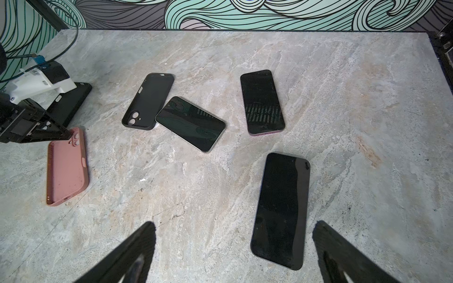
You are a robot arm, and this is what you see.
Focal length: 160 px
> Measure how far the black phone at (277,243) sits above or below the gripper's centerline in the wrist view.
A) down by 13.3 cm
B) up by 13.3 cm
A) down by 13.3 cm
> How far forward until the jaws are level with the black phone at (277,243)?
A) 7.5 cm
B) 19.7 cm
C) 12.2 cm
A) 7.5 cm
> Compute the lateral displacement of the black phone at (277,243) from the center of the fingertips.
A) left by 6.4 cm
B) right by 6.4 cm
B) right by 6.4 cm
